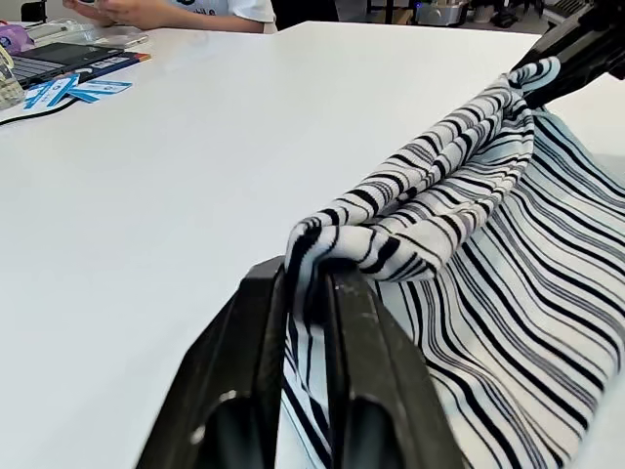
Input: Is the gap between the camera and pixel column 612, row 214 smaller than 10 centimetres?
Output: no
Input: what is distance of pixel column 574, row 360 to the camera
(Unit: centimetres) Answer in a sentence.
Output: From the viewpoint of this photo, pixel column 574, row 360 is 14.3 centimetres away.
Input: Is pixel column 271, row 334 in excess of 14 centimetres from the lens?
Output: no
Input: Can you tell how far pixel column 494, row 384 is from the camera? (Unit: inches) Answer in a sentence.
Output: The range from the camera to pixel column 494, row 384 is 5.5 inches.
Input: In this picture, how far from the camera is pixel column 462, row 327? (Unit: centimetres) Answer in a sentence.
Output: The distance from the camera to pixel column 462, row 327 is 15.5 centimetres.
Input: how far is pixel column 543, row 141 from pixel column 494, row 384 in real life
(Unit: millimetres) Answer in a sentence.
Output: The direct distance between pixel column 494, row 384 and pixel column 543, row 141 works out to 203 millimetres.
